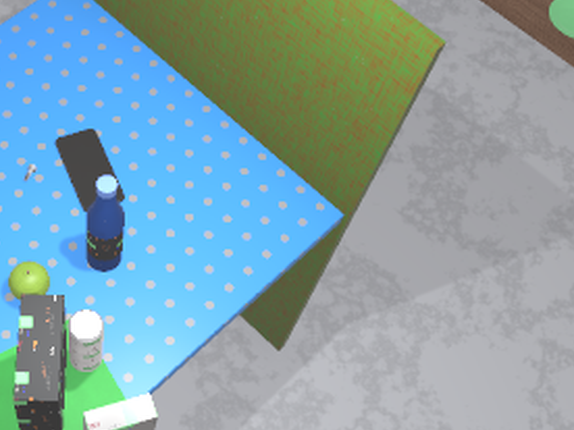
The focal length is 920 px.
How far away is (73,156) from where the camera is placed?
1591 millimetres

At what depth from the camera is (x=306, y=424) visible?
211.5 cm

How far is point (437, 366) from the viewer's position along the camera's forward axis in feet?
7.397

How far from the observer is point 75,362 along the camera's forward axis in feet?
4.520

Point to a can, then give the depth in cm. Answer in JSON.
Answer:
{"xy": [86, 339], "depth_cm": 129.6}

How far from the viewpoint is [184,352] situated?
1.460 meters

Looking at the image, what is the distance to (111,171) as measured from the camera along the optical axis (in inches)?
62.65

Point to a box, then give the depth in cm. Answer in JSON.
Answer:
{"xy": [40, 368], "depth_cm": 118.5}

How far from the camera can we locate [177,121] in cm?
168.0
